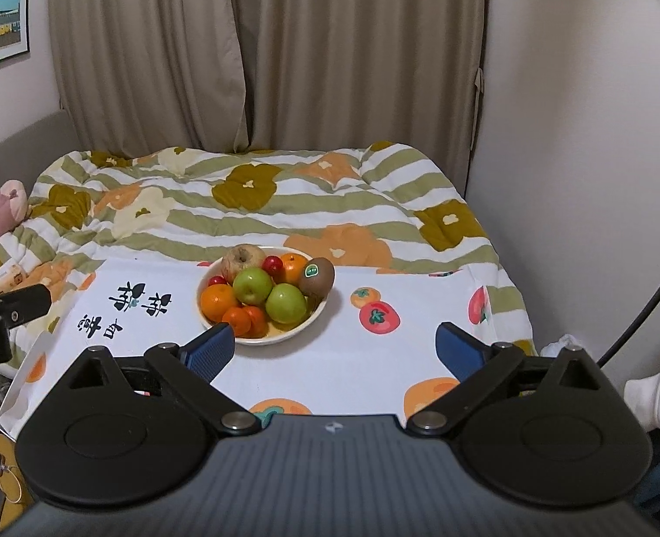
Determine whether the reddish apple @ (240, 261) or pixel (205, 160) is closer to the camera.
Answer: Should be the reddish apple @ (240, 261).
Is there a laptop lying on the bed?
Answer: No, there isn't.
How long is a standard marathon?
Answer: A standard marathon is about 42.2 kilometres long.
Would the white printed cloth @ (349, 359) be more than 300 mm from the camera in this shot? Answer yes or no.
Answer: yes
Checking: how far is the kiwi @ (317, 276) from the white printed cloth @ (349, 359)? (Unit: mm)
Answer: approx 118 mm
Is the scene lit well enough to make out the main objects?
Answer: Yes, the light is even enough to see the main objects clearly.
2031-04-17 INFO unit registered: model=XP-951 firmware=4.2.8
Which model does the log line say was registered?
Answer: The registered model is XP-951.
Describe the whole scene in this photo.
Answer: A bowl of assorted fruit sits on a white sheet printed with fruit and dark characters, at the near side of a bed. The bed has a striped quilt with large flowers, and taupe curtains hang behind it. A black gripper with two blue-padded jaws fills the bottom of the view.
